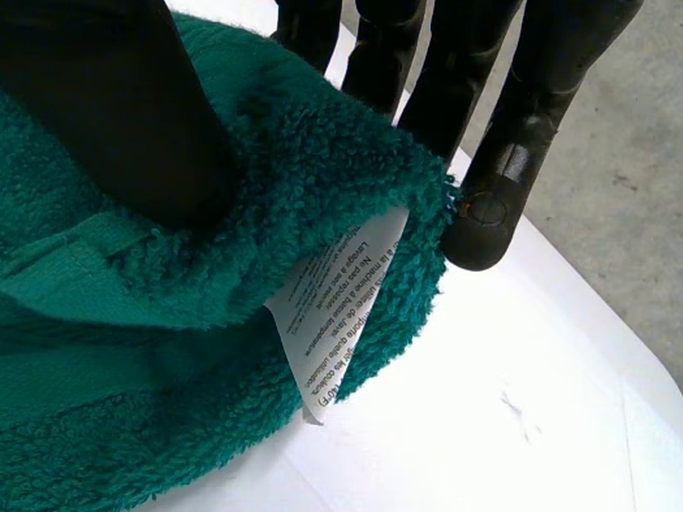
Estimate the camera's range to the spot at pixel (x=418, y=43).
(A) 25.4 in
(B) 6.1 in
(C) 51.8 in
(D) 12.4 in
(A)
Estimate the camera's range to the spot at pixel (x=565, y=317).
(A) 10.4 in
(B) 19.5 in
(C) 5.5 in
(B)
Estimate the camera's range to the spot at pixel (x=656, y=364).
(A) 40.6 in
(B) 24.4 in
(B)
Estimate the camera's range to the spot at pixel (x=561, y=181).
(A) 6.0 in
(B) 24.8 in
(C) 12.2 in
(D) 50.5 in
(B)
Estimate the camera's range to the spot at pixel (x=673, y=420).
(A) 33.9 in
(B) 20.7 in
(B)
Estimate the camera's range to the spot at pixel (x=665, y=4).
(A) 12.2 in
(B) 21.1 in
(B)
